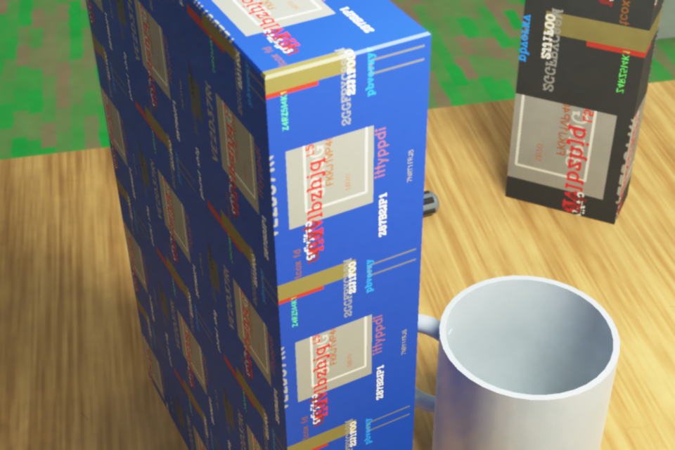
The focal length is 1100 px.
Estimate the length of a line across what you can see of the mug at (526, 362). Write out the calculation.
Real span ~ 8.8 cm
Opposite edges: (437, 362), (616, 362)
Span in the image = 616 - 437 = 179 px
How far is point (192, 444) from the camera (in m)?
0.614
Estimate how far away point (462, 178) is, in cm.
83.3
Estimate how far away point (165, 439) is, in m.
0.635
